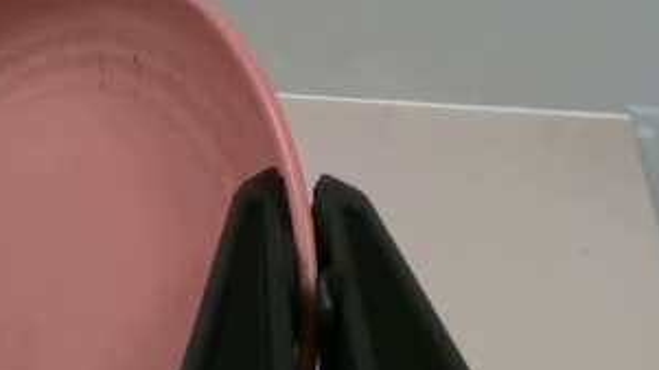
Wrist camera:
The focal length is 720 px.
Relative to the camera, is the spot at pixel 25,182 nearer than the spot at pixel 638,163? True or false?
True.
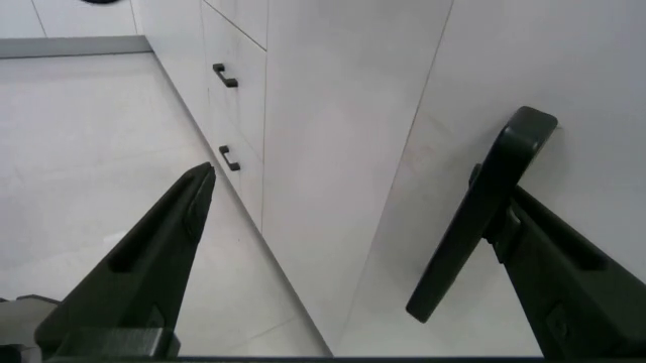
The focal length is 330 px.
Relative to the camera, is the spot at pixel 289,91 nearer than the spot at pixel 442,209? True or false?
False.
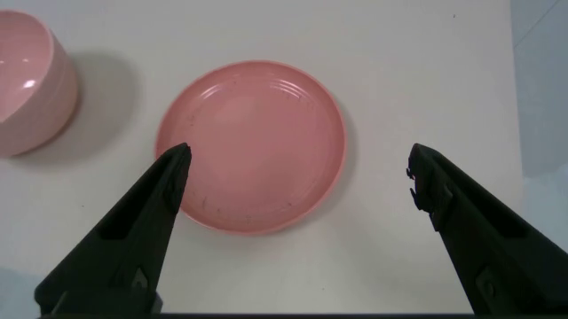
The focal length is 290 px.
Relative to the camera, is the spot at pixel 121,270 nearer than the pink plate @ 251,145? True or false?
True.
